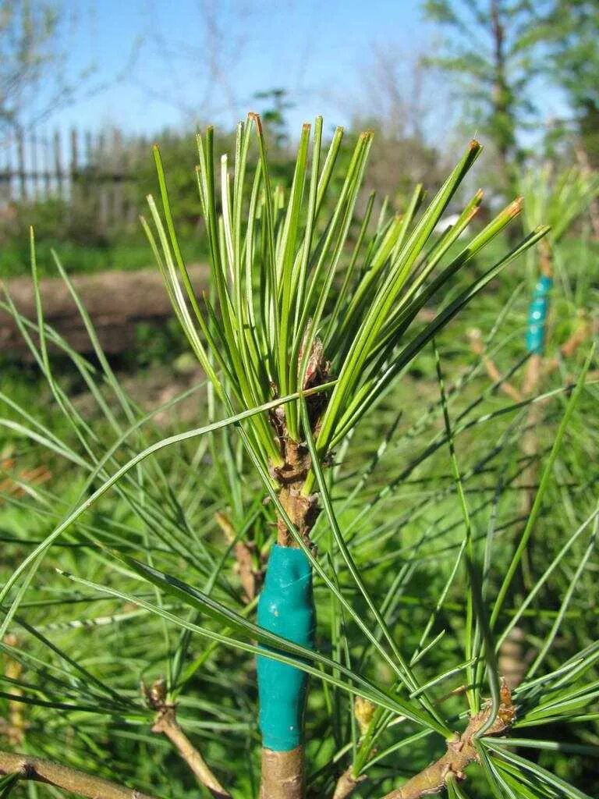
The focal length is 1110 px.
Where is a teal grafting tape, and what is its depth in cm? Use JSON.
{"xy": [289, 626], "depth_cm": 30.0}
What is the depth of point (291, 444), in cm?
29.9
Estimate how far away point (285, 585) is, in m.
0.30
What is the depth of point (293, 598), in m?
0.30
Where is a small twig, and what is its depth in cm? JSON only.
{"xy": [242, 559], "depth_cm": 36.6}
